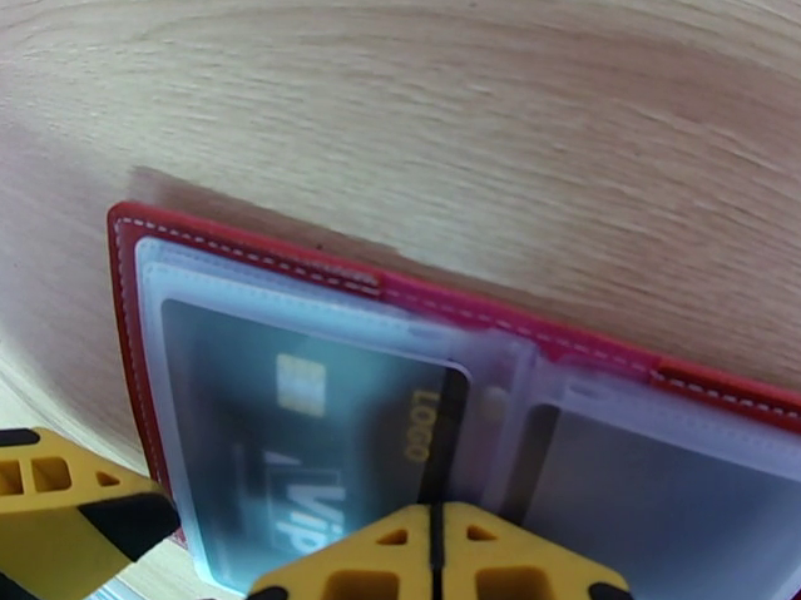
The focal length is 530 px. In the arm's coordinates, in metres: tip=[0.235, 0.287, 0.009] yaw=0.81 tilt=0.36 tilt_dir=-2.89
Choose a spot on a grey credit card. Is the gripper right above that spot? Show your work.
Grey credit card: pixel (251, 422)
Spot straight below the gripper: (452, 509)
Gap right in the image ≈ -0.036 m
Gap up in the image ≈ 0.019 m
Image right, in the arm's axes = (cos(yaw), sin(yaw)) = (cos(0.81), sin(0.81)) = (0.689, 0.724)
Image up, in the arm's axes = (-sin(yaw), cos(yaw)) = (-0.724, 0.689)
Move = gap right × image right + gap up × image up = -0.036 × (0.689, 0.724) + 0.019 × (-0.724, 0.689) = (-0.039, -0.013) m
Goal = tip + move = (0.235, 0.287) + (-0.039, -0.013) = (0.196, 0.274) m
Length of the move = √((-0.039)² + (-0.013)²) = 0.041 m
Lined up (within 0.02 m)? 0.041 ≥ 0.02, so no
